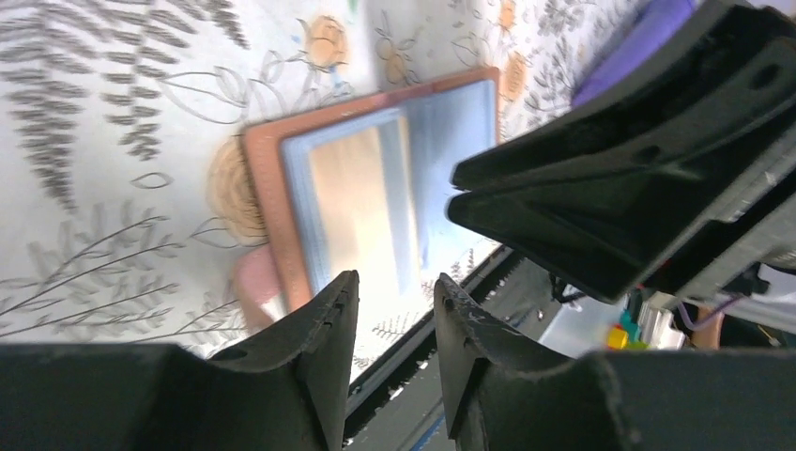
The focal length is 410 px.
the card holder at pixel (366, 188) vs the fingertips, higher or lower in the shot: higher
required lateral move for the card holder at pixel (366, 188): left
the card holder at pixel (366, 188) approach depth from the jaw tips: 4.1 cm
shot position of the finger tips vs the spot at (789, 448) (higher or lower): higher
